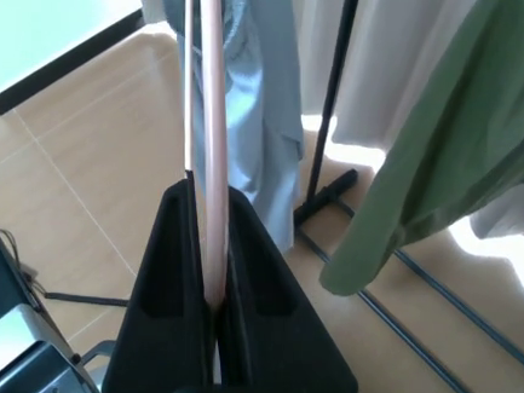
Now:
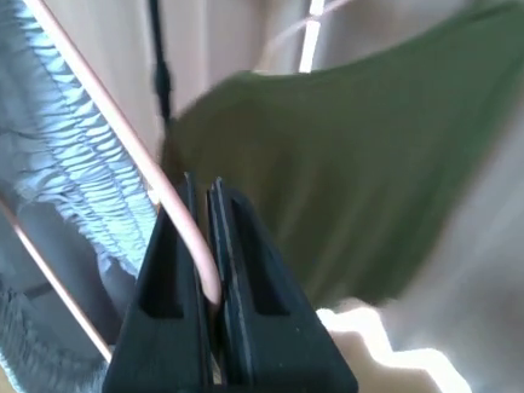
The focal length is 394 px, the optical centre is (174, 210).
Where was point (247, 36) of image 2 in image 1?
out of view
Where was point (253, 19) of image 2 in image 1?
out of view
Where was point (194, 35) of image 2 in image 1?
out of view
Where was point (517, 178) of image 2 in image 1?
out of view
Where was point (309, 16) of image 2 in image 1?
out of view
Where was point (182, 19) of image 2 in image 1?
out of view
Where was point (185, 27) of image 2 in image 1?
out of view
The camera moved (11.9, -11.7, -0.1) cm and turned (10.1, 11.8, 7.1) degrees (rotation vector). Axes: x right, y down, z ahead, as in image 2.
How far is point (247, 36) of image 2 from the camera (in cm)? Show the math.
In image 1: out of view, so can't triangulate
Depth ~ 64.4 cm
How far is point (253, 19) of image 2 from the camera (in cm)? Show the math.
In image 1: out of view, so can't triangulate
Depth ~ 61.7 cm
